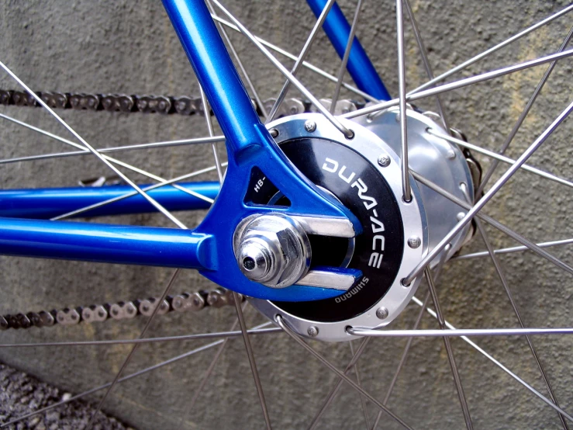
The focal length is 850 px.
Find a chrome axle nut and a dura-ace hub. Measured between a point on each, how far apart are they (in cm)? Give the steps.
Chrome axle nut: pixel (272, 250), depth ~ 29.7 cm
Dura-ace hub: pixel (373, 210), depth ~ 31.2 cm
Offset across the image ~ 3.9 cm
Depth offset = 31.2 - 29.7 = 1.5 cm
Straight-line distance = sqrt(offset across the image**2 + depth offset**2) = sqrt(3.9**2 + 1.5**2) = 4.2 cm
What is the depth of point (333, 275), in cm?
30.8
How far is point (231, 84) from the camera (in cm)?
31.0
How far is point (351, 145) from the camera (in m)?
0.312
